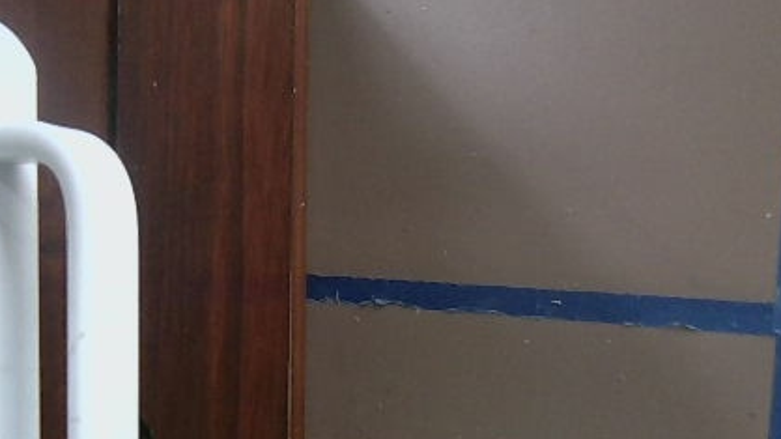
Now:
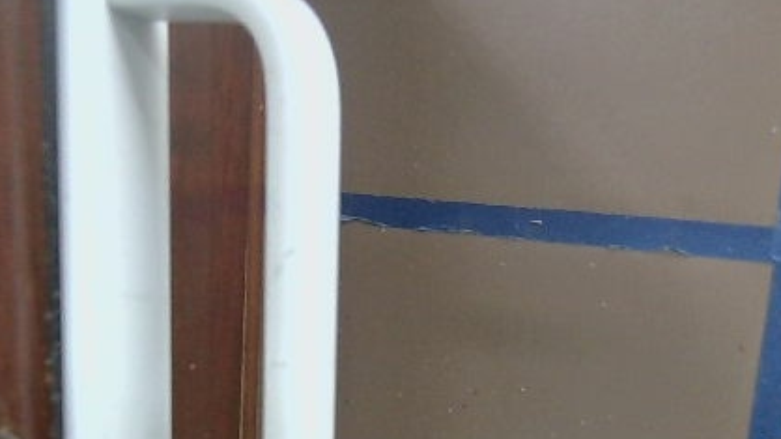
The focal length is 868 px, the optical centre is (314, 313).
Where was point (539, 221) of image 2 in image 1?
[558, 301]
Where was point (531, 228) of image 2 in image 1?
[552, 309]
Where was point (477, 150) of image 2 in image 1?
[500, 239]
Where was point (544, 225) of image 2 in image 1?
[564, 305]
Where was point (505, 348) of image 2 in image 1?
[533, 419]
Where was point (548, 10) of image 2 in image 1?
[558, 115]
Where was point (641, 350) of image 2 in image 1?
[659, 419]
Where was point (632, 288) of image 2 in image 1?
[647, 362]
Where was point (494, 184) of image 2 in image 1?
[516, 269]
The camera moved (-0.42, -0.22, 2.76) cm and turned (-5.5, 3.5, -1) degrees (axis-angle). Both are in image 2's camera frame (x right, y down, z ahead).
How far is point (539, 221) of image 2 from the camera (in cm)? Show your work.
Match in image 1: (558, 301)
Lens distortion: small
Corrected for the turn = (558, 301) rotated by (5.5, -3.5, 1) degrees = (504, 222)
Parallax in x = 504 - 539 = -35 px
Pixels from centre = 504 - 314 = 190 px
Depth = (focal length * move right - pixels from centre * move ahead) / parallax = (868 * (-0.42) - 190 * 2.76) / (-35) = (-364.56 - 524.4) / (-35) = -888.96 / (-35) = 25.4 cm
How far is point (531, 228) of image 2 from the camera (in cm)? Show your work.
Match in image 1: (552, 309)
Lens distortion: small
Corrected for the turn = (552, 309) rotated by (5.5, -3.5, 1) degrees = (498, 230)
Parallax in x = 498 - 531 = -33 px
Pixels from centre = 498 - 314 = 184 px
Depth = (focal length * move right - pixels from centre * move ahead) / parallax = (868 * (-0.42) - 184 * 2.76) / (-33) = (-364.56 - 507.84) / (-33) = -872.4 / (-33) = 26.4 cm
